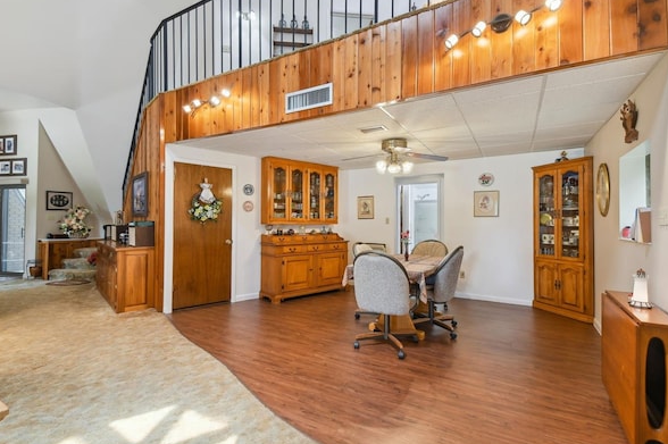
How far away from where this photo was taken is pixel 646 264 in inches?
98.0

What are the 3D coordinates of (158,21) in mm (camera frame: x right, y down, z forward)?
(-3088, -3539, 6162)

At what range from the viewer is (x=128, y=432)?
2016 millimetres

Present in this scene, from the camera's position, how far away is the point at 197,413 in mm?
2207

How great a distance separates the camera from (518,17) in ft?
7.82

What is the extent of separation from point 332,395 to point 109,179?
674 centimetres

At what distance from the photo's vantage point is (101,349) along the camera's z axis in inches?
131

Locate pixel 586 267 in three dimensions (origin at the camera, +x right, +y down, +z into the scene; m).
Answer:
(3.06, 0.55, 4.16)

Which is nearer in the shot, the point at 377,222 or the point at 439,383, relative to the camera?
the point at 439,383

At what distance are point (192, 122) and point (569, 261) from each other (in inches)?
201

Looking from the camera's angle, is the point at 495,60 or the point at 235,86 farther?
the point at 235,86

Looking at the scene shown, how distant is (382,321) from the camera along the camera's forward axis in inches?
148

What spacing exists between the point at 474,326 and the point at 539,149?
276 centimetres

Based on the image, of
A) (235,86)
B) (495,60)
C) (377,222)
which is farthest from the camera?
(377,222)

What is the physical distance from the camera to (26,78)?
5.44 metres

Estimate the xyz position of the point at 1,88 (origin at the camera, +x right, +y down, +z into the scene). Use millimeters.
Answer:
(-5354, -2159, 5646)

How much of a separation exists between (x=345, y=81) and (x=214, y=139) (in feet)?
6.87

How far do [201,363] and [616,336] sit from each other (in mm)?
3052

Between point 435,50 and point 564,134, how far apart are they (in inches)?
91.6

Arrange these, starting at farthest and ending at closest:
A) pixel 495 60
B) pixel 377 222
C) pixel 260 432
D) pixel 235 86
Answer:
pixel 377 222 > pixel 235 86 > pixel 495 60 > pixel 260 432

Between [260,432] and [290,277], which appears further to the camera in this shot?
[290,277]

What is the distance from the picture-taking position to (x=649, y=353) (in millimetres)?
2015

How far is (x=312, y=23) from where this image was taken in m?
7.34
